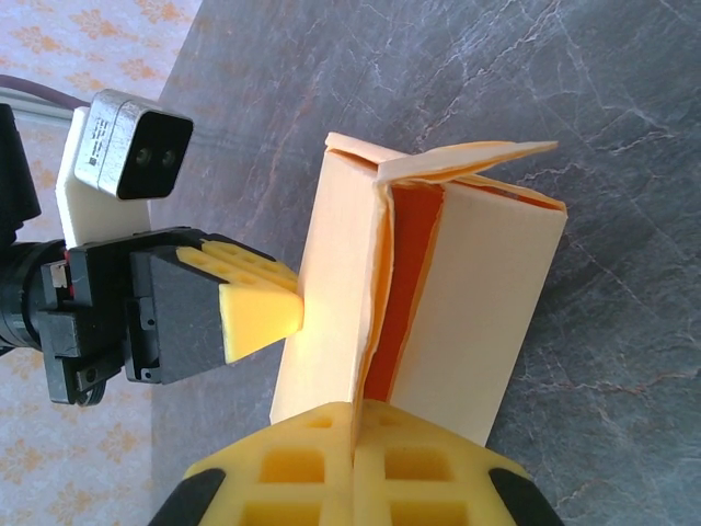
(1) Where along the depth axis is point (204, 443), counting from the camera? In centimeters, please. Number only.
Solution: 42.8
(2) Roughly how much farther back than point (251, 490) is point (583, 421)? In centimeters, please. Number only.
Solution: 7.2
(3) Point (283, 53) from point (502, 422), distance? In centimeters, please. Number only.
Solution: 28.6
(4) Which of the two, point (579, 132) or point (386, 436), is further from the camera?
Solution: point (579, 132)
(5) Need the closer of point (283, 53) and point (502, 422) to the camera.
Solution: point (502, 422)
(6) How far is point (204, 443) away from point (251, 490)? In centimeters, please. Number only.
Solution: 42.3
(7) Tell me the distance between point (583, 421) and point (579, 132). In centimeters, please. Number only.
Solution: 9.1
